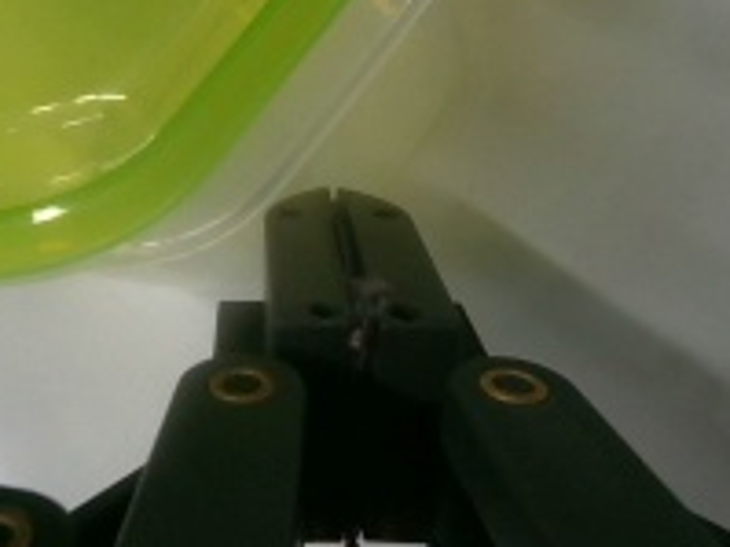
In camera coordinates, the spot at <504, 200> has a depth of 12.7 centimeters.
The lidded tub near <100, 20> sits 17.0 centimeters from the camera.
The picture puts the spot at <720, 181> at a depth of 11.8 centimeters.
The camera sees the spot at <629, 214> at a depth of 12.0 centimeters.
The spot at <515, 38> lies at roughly 13.5 centimeters from the camera.
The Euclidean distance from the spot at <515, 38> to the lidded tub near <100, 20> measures 9.3 centimeters.
